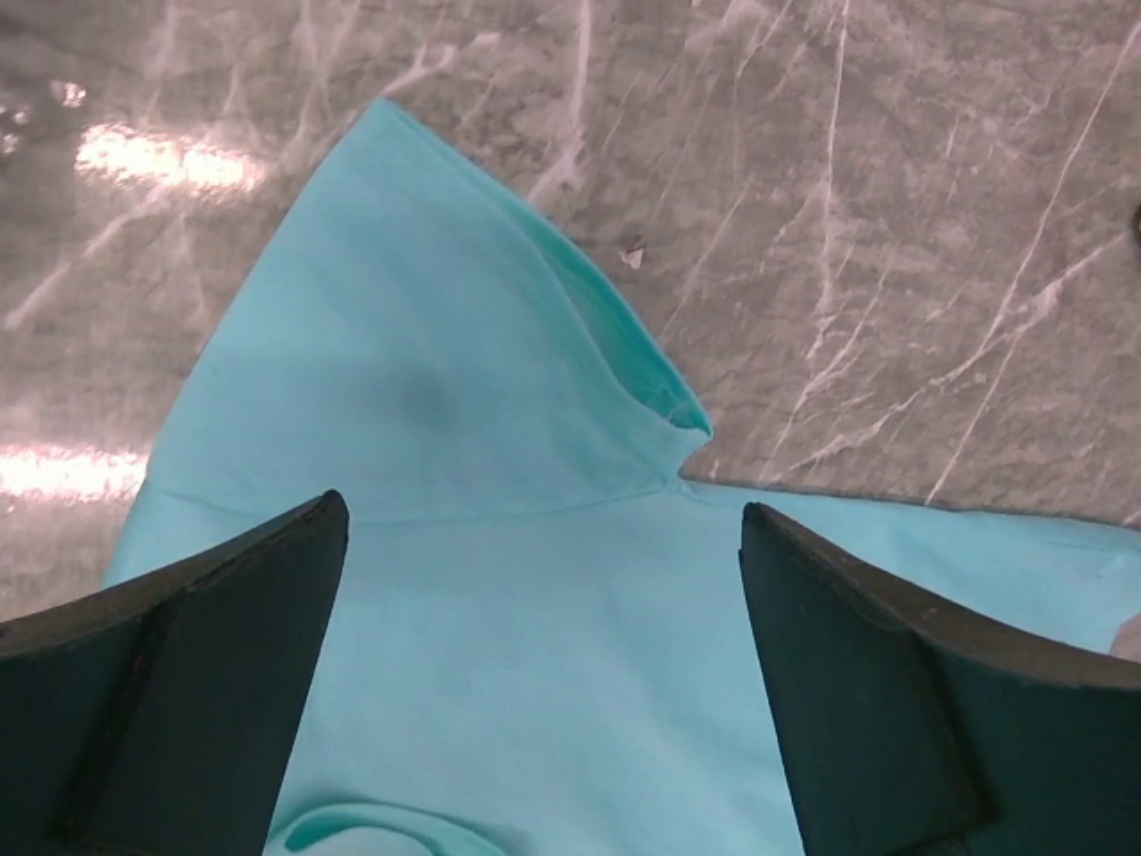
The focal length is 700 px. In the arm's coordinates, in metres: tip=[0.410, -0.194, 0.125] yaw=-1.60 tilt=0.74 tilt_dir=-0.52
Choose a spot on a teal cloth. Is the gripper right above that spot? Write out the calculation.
Teal cloth: pixel (537, 685)
Spot straight below the gripper: (431, 411)
Error right in the image ≈ 0.041 m
Error up in the image ≈ -0.124 m
Image right, in the arm's axes = (cos(yaw), sin(yaw)) = (cos(-1.60), sin(-1.60)) = (-0.029, -1.000)
Image up, in the arm's axes = (-sin(yaw), cos(yaw)) = (1.000, -0.029)
Move = error right * image right + error up * image up = 0.041 * (-0.029, -1.000) + (-0.124) * (1.000, -0.029) = (-0.125, -0.037) m
New position = tip + move = (0.410, -0.194) + (-0.125, -0.037) = (0.285, -0.231) m
Length of the move = sqrt((-0.125)^2 + (-0.037)^2) = 0.130 m
Lined up (within 0.02 m)? 0.130 >= 0.02, so no
